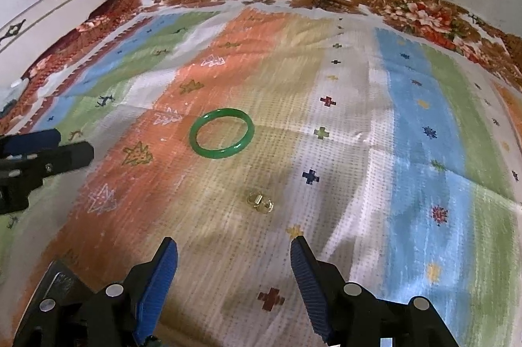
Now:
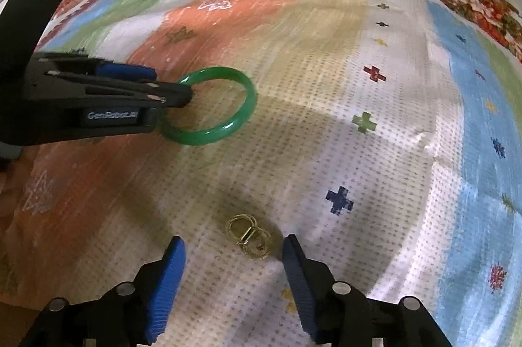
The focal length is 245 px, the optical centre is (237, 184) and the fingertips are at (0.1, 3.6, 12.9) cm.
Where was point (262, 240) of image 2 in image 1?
[268, 203]
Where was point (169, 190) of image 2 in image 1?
[208, 186]
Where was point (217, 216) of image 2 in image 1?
[239, 195]
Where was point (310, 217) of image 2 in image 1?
[294, 186]
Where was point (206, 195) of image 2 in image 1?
[231, 185]
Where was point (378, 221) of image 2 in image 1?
[336, 185]
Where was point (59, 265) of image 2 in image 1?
[130, 243]
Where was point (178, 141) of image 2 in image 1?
[207, 156]
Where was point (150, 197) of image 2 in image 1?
[197, 192]
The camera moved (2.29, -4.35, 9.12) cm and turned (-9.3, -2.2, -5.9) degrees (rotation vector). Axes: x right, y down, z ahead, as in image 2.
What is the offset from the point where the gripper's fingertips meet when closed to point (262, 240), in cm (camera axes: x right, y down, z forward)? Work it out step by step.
Match in image 1: (268, 203)
Lens distortion: small
Without the rotation = (268, 203) rotated by (9.3, 2.2, 5.9) degrees = (278, 167)
Disparity in y = 167 − 240 = -73 px
Pixels from centre = 167 − 184 = -17 px
Depth = (focal length × move down − pixels from centre × move ahead) / disparity = (245 × (-4.35) − (-17) × 9.12) / (-73) = (-1065.75 − (-155.04)) / (-73) = -910.71 / (-73) = 12.5 cm
Right of the camera = (x − centre x) × depth / focal length = (262 − 237) × 12.5 / 245 = 1.3 cm
Down from the camera = (y − centre y) × depth / focal length = (240 − 184) × 12.5 / 245 = 2.9 cm
Offset = (right, down, depth) − fingertips = (1.3, 2.9, 12.5) − (0.1, 3.6, 12.9) = (1.2, -0.7, -0.4) cm
Between the fingers? yes
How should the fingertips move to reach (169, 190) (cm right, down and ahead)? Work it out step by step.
Match in image 1: (208, 186)
Lens distortion: small
Without the rotation = (208, 186) rotated by (9.3, 2.2, 5.9) degrees = (219, 144)
Disparity in x = 219 − 169 = 50 px
Pixels from centre = 219 − 237 = -18 px
Depth = (focal length × move right − pixels from centre × move ahead) / disparity = (245 × 2.29 − (-18) × 9.12) / 50 = (561.05 − (-164.16)) / 50 = 725.21 / 50 = 14.5 cm
Right of the camera ≈ -4.2 cm
Down from the camera ≈ 0.4 cm
Offset = (right, down, depth) − fingertips = (-4.2, 0.4, 14.5) − (0.1, 3.6, 12.9) = (-4.3, -3.2, 1.6) cm
Between the fingers? no
